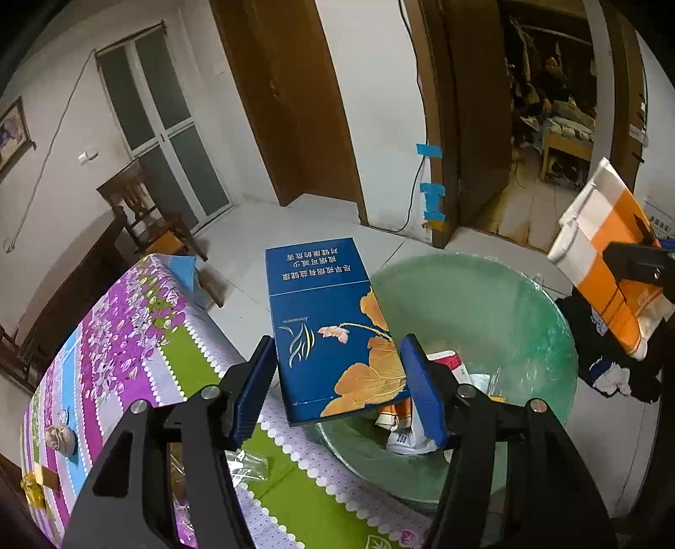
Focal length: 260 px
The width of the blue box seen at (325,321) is 5 cm.
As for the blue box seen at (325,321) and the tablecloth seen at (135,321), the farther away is the tablecloth.
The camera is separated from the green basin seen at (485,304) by 26 cm.
